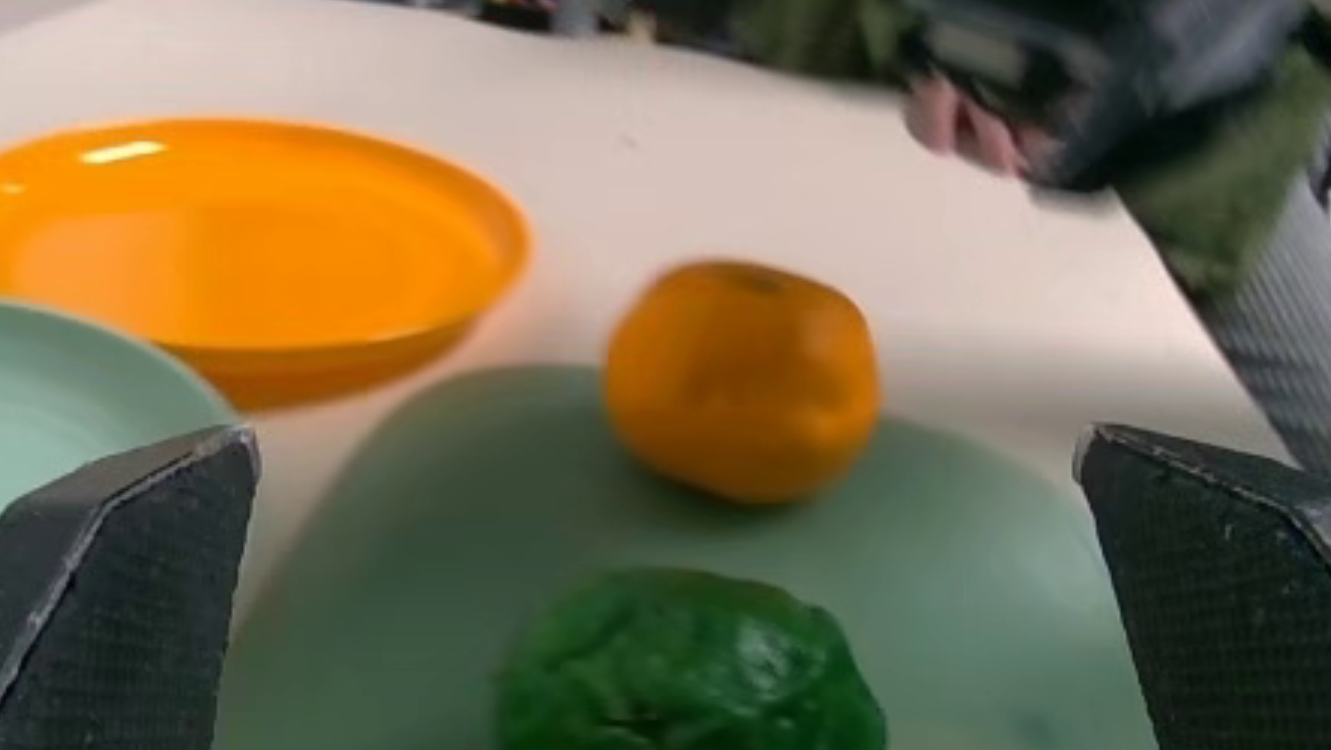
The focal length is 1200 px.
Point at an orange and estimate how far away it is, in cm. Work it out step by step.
Location: (745, 378)
Edge pixels: (610, 342), (876, 421)
Apparent span = √((876 - 610)² + (421 - 342)²) = 277 px
Physical span ≈ 7.1 cm
Distance = focal length × physical span / apparent span = 1200 × 7.1 / 277 = 30.8 cm
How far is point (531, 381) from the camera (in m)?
0.362
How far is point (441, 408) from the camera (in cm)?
34.4
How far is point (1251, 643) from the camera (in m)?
0.077
